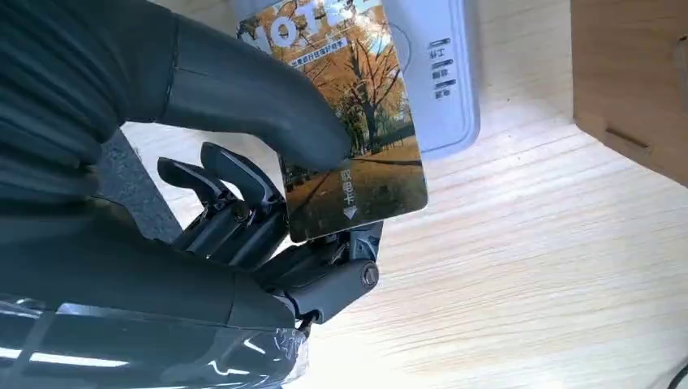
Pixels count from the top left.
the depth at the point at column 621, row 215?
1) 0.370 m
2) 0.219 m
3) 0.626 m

2

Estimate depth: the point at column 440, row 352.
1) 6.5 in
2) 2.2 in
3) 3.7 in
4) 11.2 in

4

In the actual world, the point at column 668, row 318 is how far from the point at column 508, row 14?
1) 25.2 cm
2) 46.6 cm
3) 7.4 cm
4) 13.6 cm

1

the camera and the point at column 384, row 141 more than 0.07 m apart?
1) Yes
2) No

1

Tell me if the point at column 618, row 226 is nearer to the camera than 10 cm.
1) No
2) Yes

1

